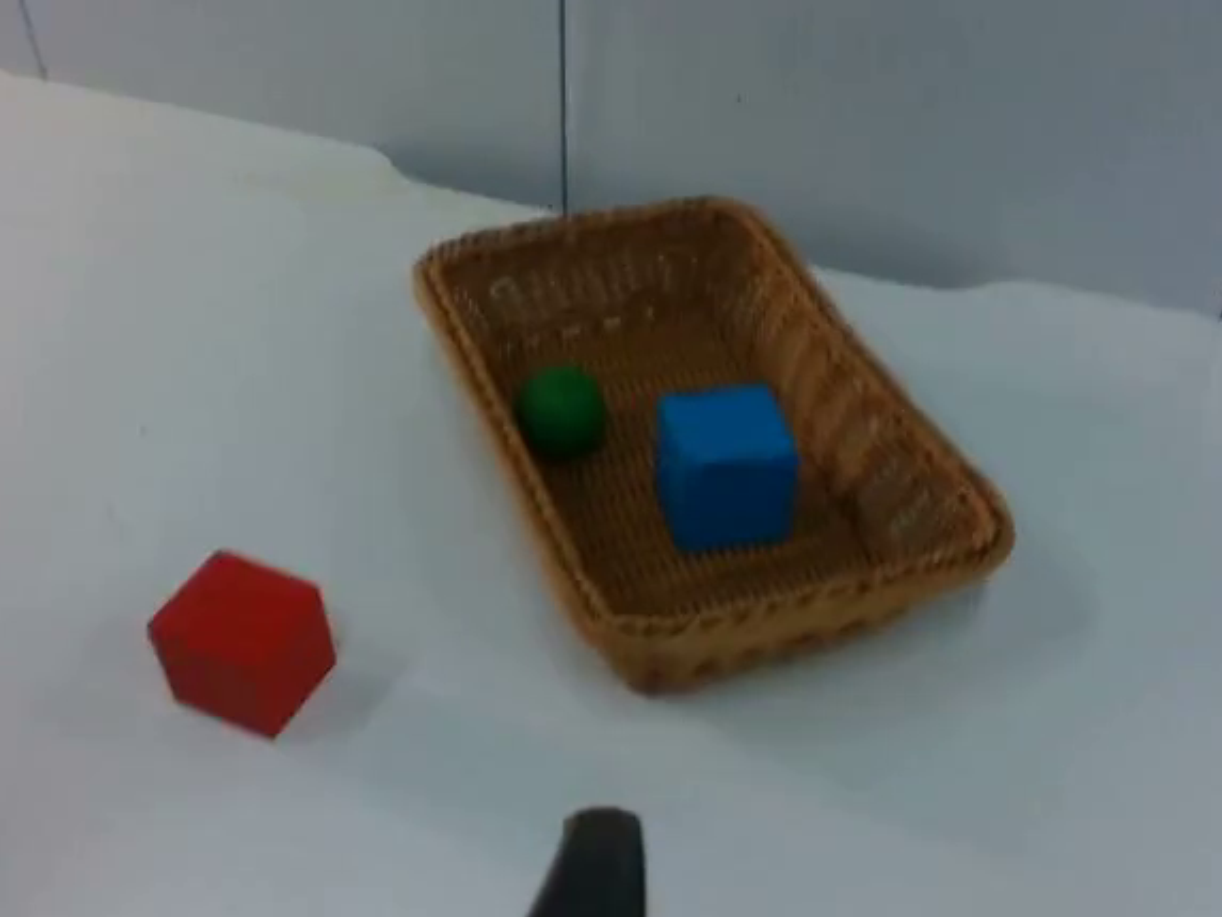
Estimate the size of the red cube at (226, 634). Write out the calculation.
Physical size ≈ 7.0 cm
Edges: (160, 608), (325, 674)
Size in pixels = √((325 - 160)² + (674 - 608)²) = 178 px
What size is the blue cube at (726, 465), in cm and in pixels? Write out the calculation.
Physical size ≈ 7.0 cm
Edges: (717, 388), (736, 545)
Size in pixels = √((736 - 717)² + (545 - 388)²) = 158 px
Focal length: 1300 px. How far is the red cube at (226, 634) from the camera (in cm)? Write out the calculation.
Distance = focal length · physical size / size in pixels = 1300 · 7.0 / 178 = 51.1 cm
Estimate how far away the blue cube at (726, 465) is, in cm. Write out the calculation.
Distance = focal length · physical size / size in pixels = 1300 · 7.0 / 158 = 57.6 cm
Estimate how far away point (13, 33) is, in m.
0.91
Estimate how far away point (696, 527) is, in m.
0.57
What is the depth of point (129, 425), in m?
0.66
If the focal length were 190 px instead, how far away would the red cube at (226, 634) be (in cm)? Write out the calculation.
Distance = focal length · physical size / size in pixels = 190 · 7.0 / 178 = 7.5 cm
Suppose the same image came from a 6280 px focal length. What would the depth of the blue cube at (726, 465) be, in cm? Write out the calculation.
Distance = focal length · physical size / size in pixels = 6280 · 7.0 / 158 = 278.2 cm
